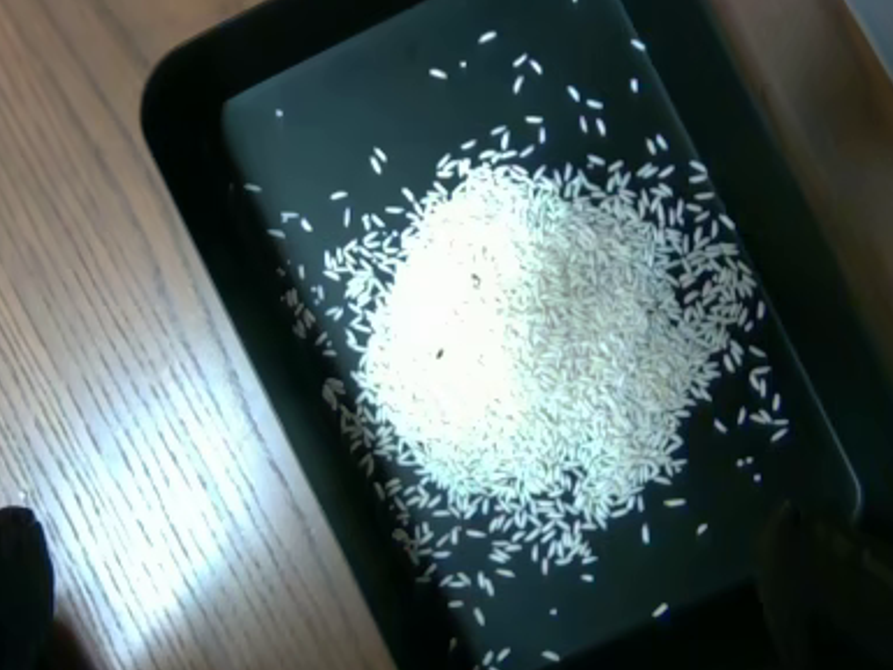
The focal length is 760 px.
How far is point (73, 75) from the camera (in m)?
0.295
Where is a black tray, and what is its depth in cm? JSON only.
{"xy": [270, 119], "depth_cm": 28.7}
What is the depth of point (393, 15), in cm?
28.4
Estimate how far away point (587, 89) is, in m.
0.281
